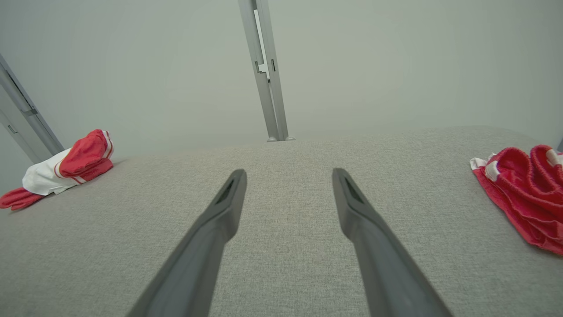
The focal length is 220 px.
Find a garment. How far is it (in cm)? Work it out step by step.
Position in the image: (75, 166)
Opposite edges: (48, 159), (65, 189)
Apparent span = sqrt((65 - 48)^2 + (189 - 159)^2) = 34 px
Real span: about 7.2 cm
Distance = focal length * real span / apparent span = 220 * 7.2 / 34 = 46.6 cm
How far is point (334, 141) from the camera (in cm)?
42.9
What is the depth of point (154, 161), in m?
0.484
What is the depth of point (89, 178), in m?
0.458
